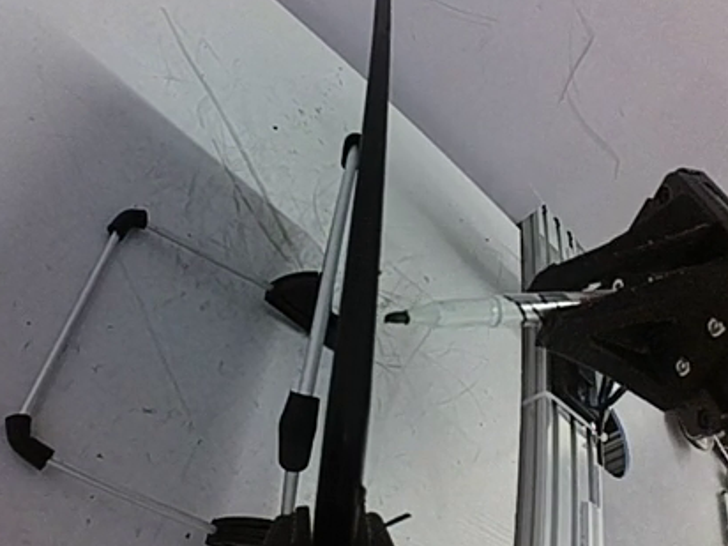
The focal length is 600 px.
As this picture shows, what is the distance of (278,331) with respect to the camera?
0.36 m

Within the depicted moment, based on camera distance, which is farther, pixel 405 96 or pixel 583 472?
pixel 405 96

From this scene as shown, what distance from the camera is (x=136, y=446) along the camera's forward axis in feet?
0.85

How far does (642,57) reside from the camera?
588mm

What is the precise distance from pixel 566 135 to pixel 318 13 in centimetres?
31.7

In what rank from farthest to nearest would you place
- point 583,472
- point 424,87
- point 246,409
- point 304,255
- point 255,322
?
point 424,87 > point 583,472 > point 304,255 > point 255,322 > point 246,409

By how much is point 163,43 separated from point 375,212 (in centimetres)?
39.0

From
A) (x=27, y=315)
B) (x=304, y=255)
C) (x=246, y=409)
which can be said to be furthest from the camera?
(x=304, y=255)

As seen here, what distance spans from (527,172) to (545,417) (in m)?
0.32

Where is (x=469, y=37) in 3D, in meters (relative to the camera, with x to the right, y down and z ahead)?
(0.118, -0.256, 0.619)

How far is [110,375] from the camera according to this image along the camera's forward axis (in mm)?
269

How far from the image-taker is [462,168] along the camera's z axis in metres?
0.71

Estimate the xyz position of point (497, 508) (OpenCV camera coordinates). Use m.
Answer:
(0.099, 0.174, 0.417)

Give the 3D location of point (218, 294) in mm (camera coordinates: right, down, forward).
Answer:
(-85, 13, 344)

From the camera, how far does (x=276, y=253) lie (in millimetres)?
396

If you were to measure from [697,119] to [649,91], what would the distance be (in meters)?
0.07

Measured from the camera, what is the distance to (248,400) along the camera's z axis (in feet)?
1.05

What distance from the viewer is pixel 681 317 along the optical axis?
18.1 centimetres

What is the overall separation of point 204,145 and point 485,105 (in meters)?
0.38

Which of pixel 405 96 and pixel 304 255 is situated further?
pixel 405 96

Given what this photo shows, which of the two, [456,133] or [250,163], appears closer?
[250,163]

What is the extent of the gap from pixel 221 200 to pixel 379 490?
0.690ft

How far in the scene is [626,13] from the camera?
56.4 cm
